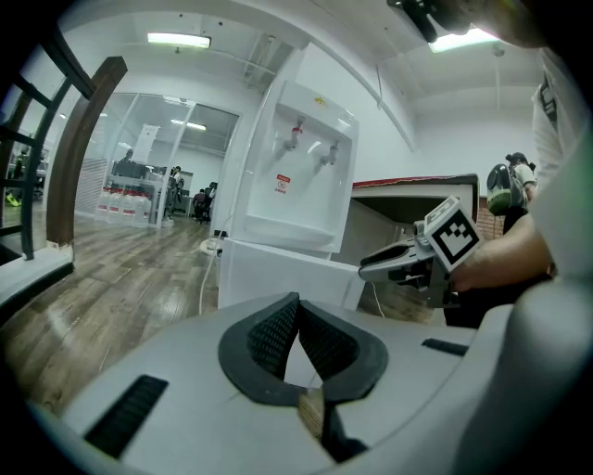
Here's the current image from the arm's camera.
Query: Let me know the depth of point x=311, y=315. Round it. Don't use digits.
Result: three inches
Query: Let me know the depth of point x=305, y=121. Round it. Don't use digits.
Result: twelve inches
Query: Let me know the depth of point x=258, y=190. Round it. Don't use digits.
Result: twelve inches
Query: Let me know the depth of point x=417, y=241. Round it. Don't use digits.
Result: seven inches
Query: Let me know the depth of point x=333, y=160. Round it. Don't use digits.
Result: thirteen inches
